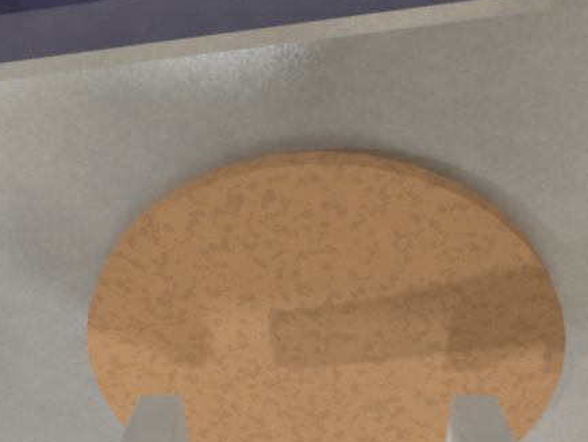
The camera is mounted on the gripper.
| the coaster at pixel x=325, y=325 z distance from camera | 13.2 centimetres |
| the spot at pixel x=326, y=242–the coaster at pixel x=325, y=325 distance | 1.8 centimetres |
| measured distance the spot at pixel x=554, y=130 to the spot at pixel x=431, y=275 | 3.1 centimetres |
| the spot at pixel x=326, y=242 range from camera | 12.2 centimetres |
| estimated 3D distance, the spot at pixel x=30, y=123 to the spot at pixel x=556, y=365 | 10.2 centimetres |
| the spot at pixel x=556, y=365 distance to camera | 13.5 centimetres |
